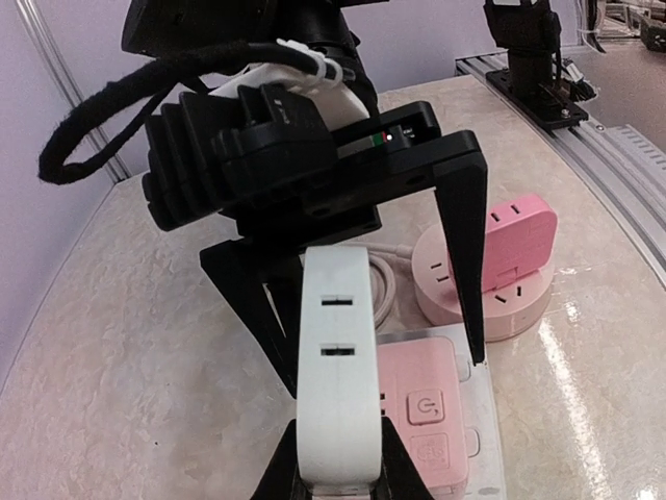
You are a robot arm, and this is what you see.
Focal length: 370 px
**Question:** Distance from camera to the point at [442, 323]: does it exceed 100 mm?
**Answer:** yes

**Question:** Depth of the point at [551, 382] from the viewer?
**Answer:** roughly 186 mm

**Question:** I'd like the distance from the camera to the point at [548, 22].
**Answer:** roughly 331 mm

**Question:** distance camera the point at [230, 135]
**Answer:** roughly 63 mm

